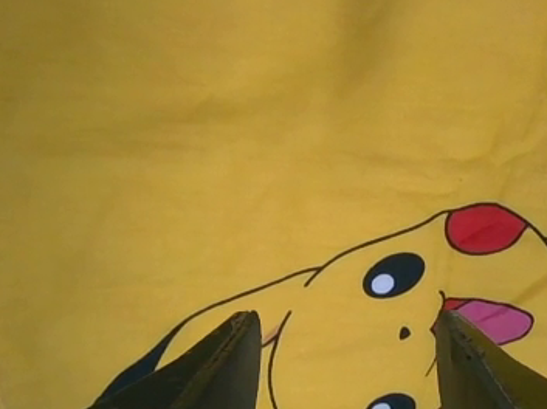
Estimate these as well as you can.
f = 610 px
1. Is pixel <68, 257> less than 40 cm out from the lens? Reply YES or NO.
YES
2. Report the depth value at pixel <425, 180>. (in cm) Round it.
Maybe 25 cm.
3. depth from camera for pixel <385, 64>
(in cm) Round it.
Roughly 23 cm.
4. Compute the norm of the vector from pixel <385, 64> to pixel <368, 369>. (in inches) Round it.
Straight line: 6 in.
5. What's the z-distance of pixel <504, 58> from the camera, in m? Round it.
0.23 m or so.
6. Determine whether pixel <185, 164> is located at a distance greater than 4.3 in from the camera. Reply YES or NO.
YES
